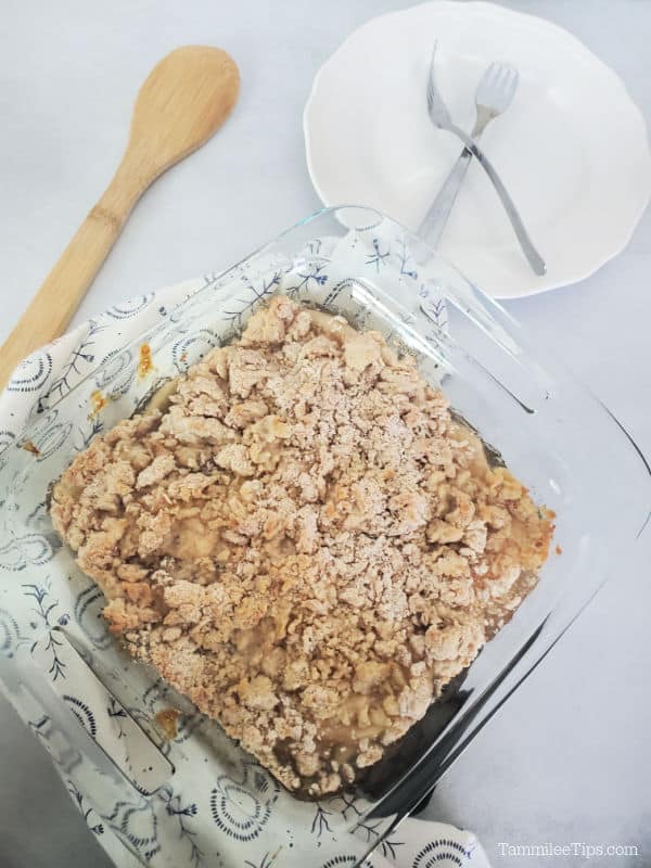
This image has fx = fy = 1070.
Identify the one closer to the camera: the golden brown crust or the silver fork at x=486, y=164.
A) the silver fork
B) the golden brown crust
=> B
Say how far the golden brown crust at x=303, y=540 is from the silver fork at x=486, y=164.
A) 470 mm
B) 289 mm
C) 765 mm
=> B
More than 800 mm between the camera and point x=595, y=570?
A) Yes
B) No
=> B
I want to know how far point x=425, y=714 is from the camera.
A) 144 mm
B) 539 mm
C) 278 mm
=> B
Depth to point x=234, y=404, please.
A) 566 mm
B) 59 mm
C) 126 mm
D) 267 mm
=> A
